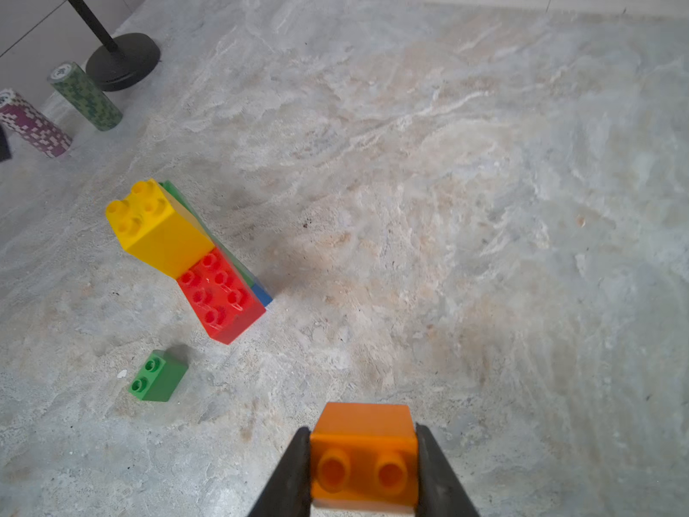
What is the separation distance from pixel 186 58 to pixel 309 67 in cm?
21.5

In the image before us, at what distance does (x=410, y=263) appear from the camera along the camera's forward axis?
27.5 centimetres

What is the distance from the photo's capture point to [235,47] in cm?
48.5

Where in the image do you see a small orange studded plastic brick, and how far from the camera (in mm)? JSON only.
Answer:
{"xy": [364, 451], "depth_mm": 78}

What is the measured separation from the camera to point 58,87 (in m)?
0.394

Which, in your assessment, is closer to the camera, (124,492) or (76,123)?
(124,492)

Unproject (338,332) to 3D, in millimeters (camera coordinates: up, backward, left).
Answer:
(-63, -258, 5)

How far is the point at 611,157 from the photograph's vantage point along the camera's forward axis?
0.945ft

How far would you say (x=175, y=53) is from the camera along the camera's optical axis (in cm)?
50.7

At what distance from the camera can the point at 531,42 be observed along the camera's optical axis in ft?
1.251

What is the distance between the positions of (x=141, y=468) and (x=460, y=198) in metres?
0.365

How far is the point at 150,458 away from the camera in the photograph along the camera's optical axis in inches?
9.44

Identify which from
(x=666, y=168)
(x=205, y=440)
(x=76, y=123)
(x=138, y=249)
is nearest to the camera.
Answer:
(x=138, y=249)

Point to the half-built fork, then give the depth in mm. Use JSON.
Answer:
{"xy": [195, 264], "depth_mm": 189}

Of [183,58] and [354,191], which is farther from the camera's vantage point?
[183,58]

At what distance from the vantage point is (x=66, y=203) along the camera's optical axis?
39.3 centimetres

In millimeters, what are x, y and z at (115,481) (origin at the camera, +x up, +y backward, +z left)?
(-170, -237, 187)

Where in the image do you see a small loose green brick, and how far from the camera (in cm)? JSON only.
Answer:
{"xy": [158, 375], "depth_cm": 24.1}

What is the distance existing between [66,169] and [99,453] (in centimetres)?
36.2

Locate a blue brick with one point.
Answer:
(263, 296)

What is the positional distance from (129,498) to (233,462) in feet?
0.286
